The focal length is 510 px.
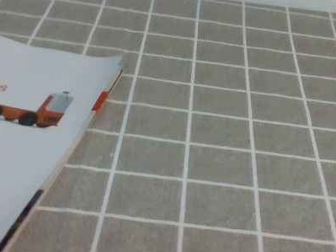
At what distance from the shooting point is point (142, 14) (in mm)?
518

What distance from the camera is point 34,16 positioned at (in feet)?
1.609

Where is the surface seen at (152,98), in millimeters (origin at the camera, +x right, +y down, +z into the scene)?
(-13, -22, 409)

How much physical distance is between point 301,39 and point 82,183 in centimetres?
29.6

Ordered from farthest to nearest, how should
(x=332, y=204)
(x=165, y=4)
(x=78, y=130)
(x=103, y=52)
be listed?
(x=165, y=4), (x=103, y=52), (x=78, y=130), (x=332, y=204)

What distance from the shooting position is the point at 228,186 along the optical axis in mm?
339

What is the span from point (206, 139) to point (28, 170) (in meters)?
0.127

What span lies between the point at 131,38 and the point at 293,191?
0.221 m

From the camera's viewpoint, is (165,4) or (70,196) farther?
(165,4)

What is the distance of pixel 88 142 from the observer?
1.178ft

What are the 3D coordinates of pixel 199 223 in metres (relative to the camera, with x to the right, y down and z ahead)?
(0.020, 0.060, 0.310)

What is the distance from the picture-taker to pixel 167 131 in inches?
14.88

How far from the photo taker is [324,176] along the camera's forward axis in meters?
0.357

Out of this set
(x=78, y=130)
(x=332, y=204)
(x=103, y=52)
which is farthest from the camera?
(x=103, y=52)

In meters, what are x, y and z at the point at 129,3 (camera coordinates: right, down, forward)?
(-0.040, -0.126, 0.534)

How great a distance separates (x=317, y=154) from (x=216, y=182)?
88mm

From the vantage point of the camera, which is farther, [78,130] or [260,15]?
[260,15]

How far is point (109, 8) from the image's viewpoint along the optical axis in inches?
20.46

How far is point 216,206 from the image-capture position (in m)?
0.323

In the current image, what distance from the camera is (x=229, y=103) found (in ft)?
1.361

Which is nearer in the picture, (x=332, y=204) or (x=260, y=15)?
(x=332, y=204)

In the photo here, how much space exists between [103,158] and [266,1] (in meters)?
0.310

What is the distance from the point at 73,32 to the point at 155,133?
0.157m
